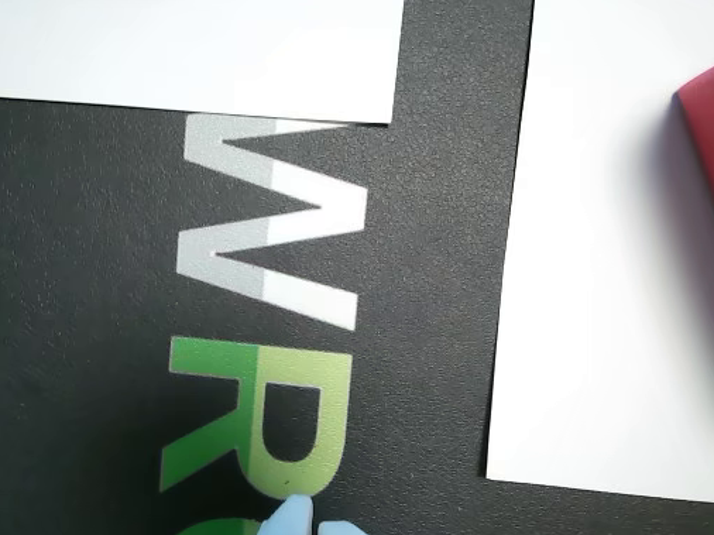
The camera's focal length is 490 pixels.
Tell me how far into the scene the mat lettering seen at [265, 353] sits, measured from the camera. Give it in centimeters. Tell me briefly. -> Depth: 11.7 cm.
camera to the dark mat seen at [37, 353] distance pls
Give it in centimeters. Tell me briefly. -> Around 11.2 cm.
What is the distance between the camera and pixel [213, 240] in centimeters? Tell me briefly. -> Looks like 11.6 cm.
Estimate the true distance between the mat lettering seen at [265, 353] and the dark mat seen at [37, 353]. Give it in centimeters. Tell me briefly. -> Looks like 5.6 cm.
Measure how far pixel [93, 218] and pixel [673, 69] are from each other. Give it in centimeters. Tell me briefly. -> Looks like 14.0 cm.
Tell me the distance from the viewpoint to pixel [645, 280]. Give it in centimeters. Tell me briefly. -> About 12.5 cm.
